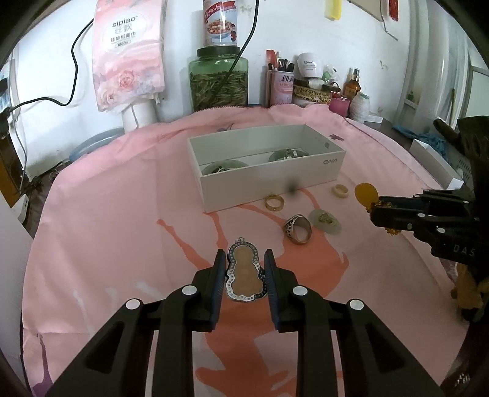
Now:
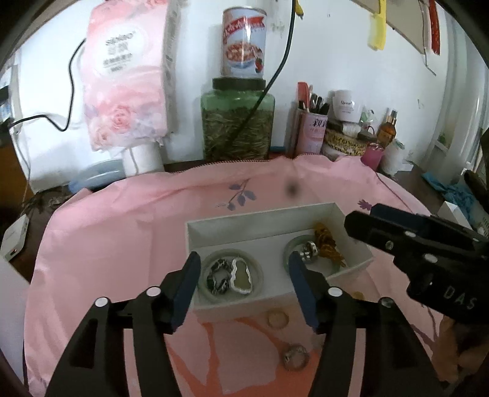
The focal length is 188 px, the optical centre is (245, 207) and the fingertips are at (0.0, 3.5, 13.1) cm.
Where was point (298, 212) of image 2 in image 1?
[278, 128]
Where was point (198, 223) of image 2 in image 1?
[199, 138]
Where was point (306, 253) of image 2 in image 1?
[288, 156]
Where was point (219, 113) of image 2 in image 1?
[204, 74]
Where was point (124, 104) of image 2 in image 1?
[129, 70]
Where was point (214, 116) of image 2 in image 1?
[200, 76]
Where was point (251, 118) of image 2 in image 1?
[230, 74]
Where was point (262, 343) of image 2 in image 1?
[264, 222]
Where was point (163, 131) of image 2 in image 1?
[161, 88]
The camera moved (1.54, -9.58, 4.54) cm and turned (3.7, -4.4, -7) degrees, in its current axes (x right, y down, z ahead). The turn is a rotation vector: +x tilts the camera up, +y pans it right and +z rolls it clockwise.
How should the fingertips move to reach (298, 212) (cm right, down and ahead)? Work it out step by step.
Same point in image 1: (278, 128)
Lens distortion: too large to triangulate
Depth ≈ 21.9 cm
Right of the camera ≈ 6.4 cm
Down from the camera ≈ 0.6 cm
Offset = (right, down, depth) - fingertips = (6.4, 0.6, 21.9) - (0.0, 3.5, 13.1) = (6.4, -2.9, 8.8) cm
If I closed now, would that point be between the fingertips? no
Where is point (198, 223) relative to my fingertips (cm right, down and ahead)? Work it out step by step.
Same point in image 1: (199, 138)
Lens distortion: too large to triangulate
Depth ≈ 19.2 cm
Right of the camera = (x - centre x) · depth / focal length = (198 - 245) · 19.2 / 188 = -4.8 cm
Down from the camera = (y - centre y) · depth / focal length = (223 - 207) · 19.2 / 188 = 1.6 cm
Offset = (right, down, depth) - fingertips = (-4.8, 1.6, 19.2) - (0.0, 3.5, 13.1) = (-4.8, -1.9, 6.1) cm
If I closed now, would that point be between the fingertips? no
